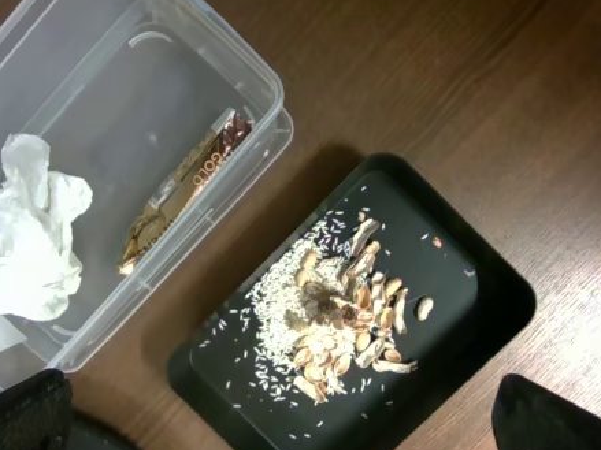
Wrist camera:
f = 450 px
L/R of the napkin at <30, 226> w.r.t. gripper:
Left
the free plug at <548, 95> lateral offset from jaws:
Free plug not found
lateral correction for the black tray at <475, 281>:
Right
